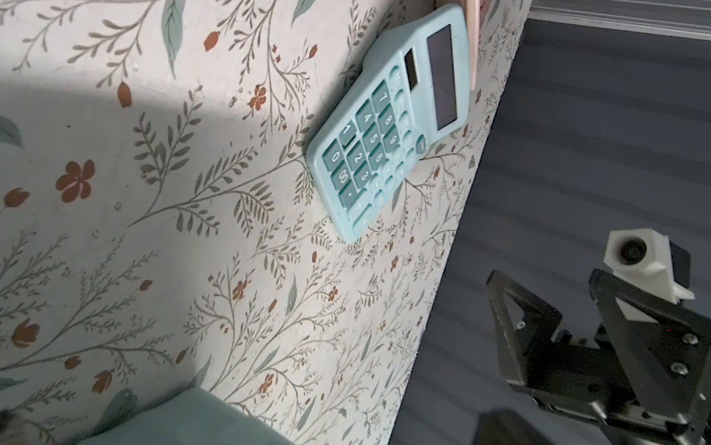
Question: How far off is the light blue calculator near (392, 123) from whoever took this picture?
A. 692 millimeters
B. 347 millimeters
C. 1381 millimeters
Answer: B. 347 millimeters

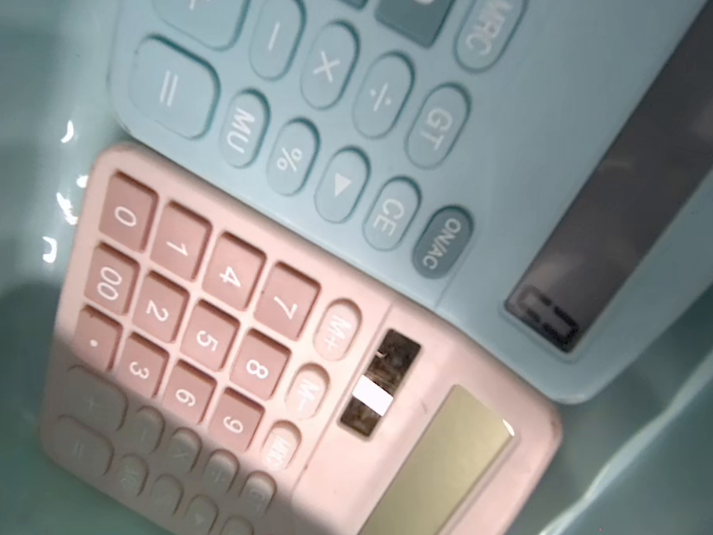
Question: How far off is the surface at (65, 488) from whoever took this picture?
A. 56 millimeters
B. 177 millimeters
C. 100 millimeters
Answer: B. 177 millimeters

